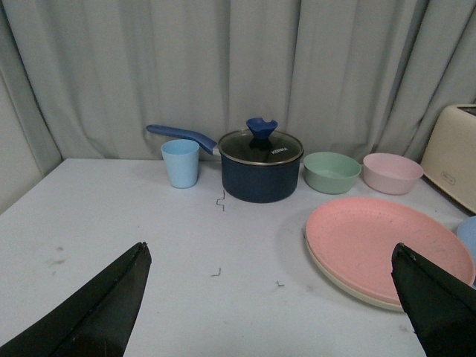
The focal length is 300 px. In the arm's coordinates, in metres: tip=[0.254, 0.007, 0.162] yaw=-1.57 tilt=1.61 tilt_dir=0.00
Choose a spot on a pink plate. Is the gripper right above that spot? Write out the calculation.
Pink plate: pixel (387, 241)
Where the gripper would land: below the image
Gap right in the image ≈ 0.239 m
Gap up in the image ≈ 0.293 m
Image right, in the arm's axes = (cos(yaw), sin(yaw)) = (cos(-1.57), sin(-1.57)) = (0.001, -1.000)
Image up, in the arm's axes = (-sin(yaw), cos(yaw)) = (1.000, 0.001)
Move = gap right × image right + gap up × image up = 0.239 × (0.001, -1.000) + 0.293 × (1.000, 0.001) = (0.293, -0.239) m
Goal = tip + move = (0.254, 0.007) + (0.293, -0.239) = (0.547, -0.232) m
Distance to move = √(0.293² + (-0.239)²) = 0.378 m
Lined up (within 0.02 m)? 0.378 ≥ 0.02, so no
